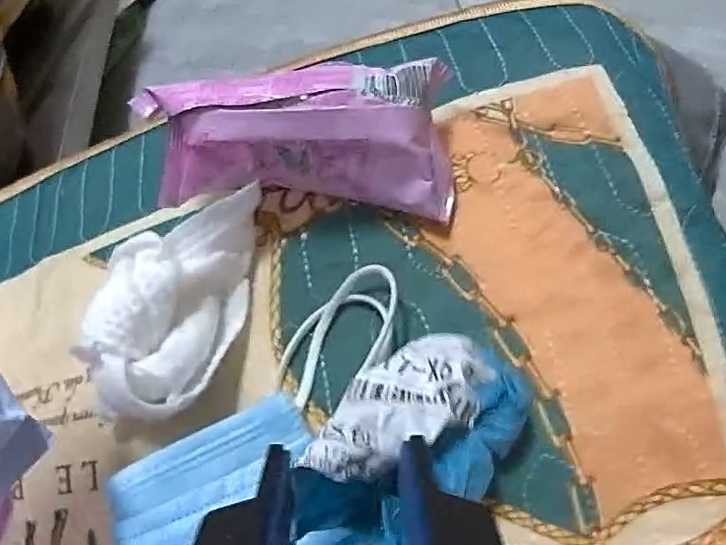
In a copy of this image mirrored left-to-right, is the blue face mask to the left or right of the pink packet seen at (x=311, y=141)? Format: JSON
Answer: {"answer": "right"}
After a 180-degree roll of the camera about its lens axis, is the pink packet seen at (x=311, y=141) pictured to the left or right of the blue face mask? Format: JSON
Answer: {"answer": "left"}
Would cropping away the left half of this picture keep the white tissue wad in view? Format: JSON
Answer: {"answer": "no"}
